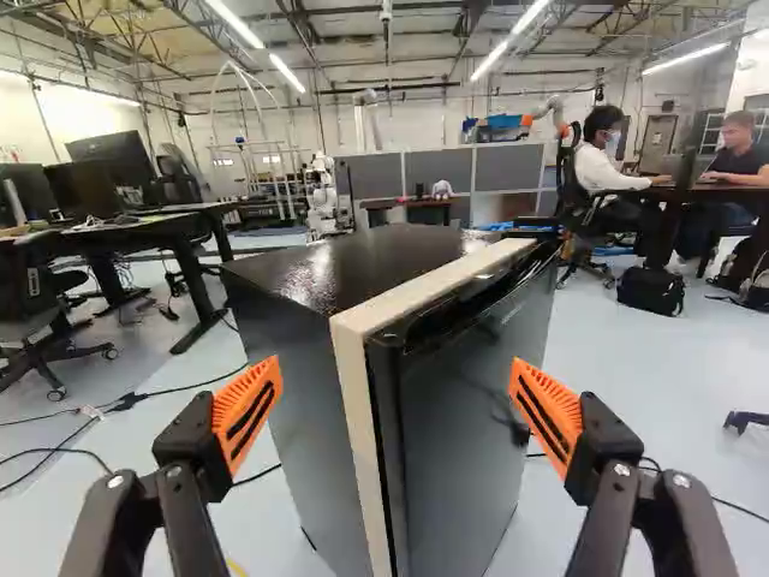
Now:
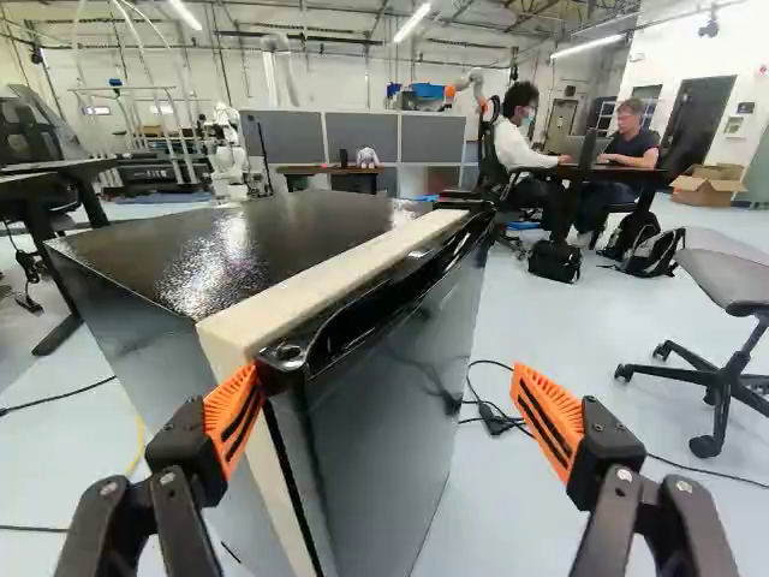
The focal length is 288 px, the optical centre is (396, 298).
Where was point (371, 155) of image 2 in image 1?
[446, 187]
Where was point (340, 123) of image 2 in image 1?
[418, 160]
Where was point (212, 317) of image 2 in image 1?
[340, 314]
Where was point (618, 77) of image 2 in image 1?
[725, 87]
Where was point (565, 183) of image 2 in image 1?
[662, 205]
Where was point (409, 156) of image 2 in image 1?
[483, 186]
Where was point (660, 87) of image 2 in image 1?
out of view
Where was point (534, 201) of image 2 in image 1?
[623, 225]
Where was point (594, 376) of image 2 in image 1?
[697, 423]
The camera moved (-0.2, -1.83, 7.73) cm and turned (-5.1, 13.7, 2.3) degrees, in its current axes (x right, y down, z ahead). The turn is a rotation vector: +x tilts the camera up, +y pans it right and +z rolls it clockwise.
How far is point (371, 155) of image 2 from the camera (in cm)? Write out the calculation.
In image 1: (446, 187)
Lens distortion: small
Without the rotation = (446, 187) rotated by (5.1, -13.7, -2.3) degrees = (372, 157)
Shift in y = 157 - 155 = 2 px, too small to triangulate
Estimated depth ~ 292.2 cm
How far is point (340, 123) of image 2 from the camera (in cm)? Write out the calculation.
In image 1: (418, 160)
Lens distortion: small
Without the rotation = (418, 160) rotated by (5.1, -13.7, -2.3) degrees = (342, 125)
Shift in x = 342 - 340 = 2 px, too small to triangulate
Estimated depth ~ 312.6 cm
